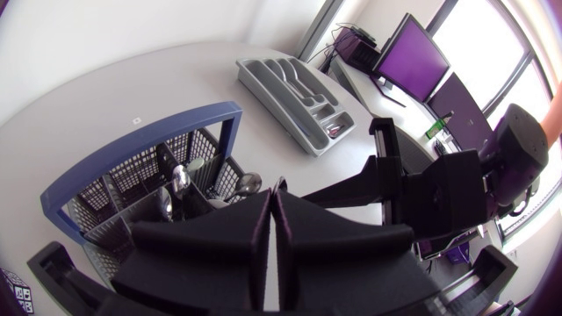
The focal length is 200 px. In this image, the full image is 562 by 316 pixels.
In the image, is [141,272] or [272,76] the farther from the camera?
[272,76]

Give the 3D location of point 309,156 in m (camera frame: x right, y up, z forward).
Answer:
(0.094, -0.034, 0.500)

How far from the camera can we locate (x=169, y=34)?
0.527 metres

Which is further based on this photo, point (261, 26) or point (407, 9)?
point (407, 9)

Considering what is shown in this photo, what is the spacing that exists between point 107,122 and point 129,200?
202 mm

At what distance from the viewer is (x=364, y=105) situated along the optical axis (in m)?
0.911

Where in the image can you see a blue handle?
(144, 140)

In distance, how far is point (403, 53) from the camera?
3.010 ft

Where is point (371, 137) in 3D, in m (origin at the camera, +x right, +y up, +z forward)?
(0.388, 0.023, 0.712)

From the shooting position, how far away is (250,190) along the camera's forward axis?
24.4 centimetres

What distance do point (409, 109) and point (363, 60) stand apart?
607 millimetres

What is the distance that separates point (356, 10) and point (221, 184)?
6.497ft

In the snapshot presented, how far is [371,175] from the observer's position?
127 millimetres

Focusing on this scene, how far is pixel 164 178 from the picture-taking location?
0.935 feet

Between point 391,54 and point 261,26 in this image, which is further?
point 391,54

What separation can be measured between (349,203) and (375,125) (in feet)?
0.239

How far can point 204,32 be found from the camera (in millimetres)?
640

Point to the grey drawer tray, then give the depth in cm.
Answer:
[299, 88], 67.0 cm

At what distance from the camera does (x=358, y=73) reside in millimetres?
1184
